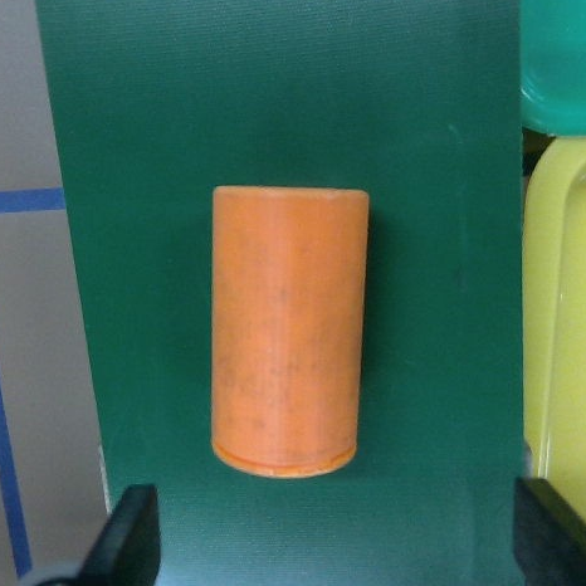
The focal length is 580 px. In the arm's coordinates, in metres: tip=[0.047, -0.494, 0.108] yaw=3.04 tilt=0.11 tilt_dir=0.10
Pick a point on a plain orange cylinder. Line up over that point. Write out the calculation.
Plain orange cylinder: pixel (288, 278)
Going straight down, the gripper lands at: (333, 479)
Error right in the image ≈ -0.010 m
Error up in the image ≈ 0.059 m
Image right, in the arm's axes = (cos(yaw), sin(yaw)) = (cos(3.04), sin(3.04)) = (-0.995, 0.101)
Image up, in the arm's axes = (-sin(yaw), cos(yaw)) = (-0.101, -0.995)
Move = error right × image right + error up × image up = -0.010 × (-0.995, 0.101) + 0.059 × (-0.101, -0.995) = (0.004, -0.060) m
Goal = tip + move = (0.047, -0.494) + (0.004, -0.060) = (0.051, -0.554) m
Distance to move = √(0.004² + (-0.060)²) = 0.060 m
Lined up before moving (within 0.02 m)? 0.060 ≥ 0.02, so no
